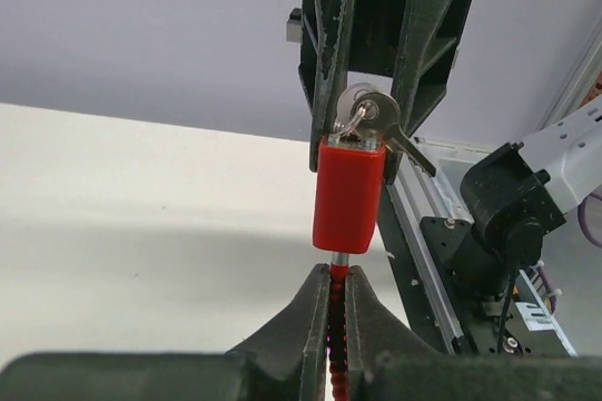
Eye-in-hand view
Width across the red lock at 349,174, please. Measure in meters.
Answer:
Somewhere near 0.018 m.
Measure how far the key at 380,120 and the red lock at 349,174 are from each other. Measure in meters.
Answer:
Looks like 0.019 m.
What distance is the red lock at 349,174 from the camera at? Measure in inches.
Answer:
Approximately 4.6 in.
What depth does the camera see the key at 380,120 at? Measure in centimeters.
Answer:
Depth: 12.3 cm.
